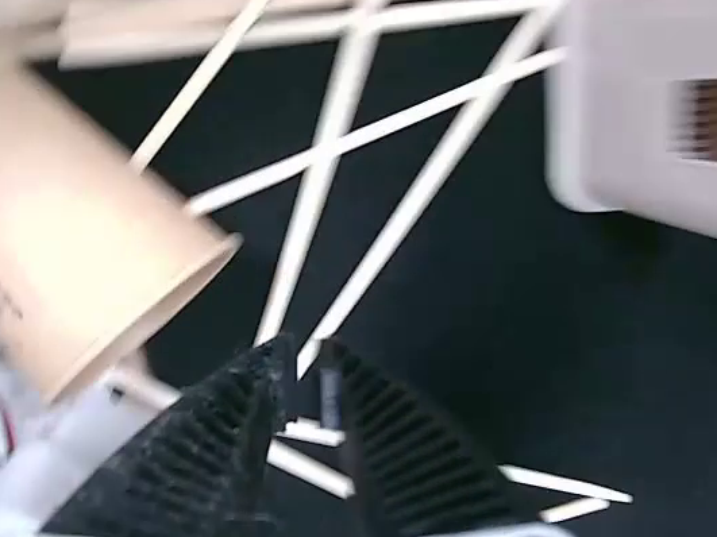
Estimate how far from the lens the point at (667,167) is. [centimetres] Tell me briefly.
Answer: Close to 20.1cm.
Estimate how far from the lens the tan cup at (46,217) is. [centimetres] Tell me briefly.
Answer: Close to 15.9cm.
Estimate how far from the lens the point at (10,215) is. [centimetres] Tell me briefly.
Answer: Close to 15.8cm.
Estimate how far from the lens the point at (330,147) is. [centimetres] Tell me briefly.
Answer: Close to 23.2cm.
Estimate how far from the lens the point at (566,167) is. [centimetres] Tell me briefly.
Answer: Close to 25.0cm.
Estimate how far from the lens the point at (639,509) is. [centimetres] Tell me briefly.
Answer: Close to 30.4cm.
Between the point at (667,167) and the tan cup at (46,217), what's the distance? [centimetres] Tell me briefly.
Answer: Roughly 18.7cm in a straight line.
For this image, determine the depth of the point at (209,448). [centimetres] Tell me briefly.
Answer: 9.8cm from the camera.
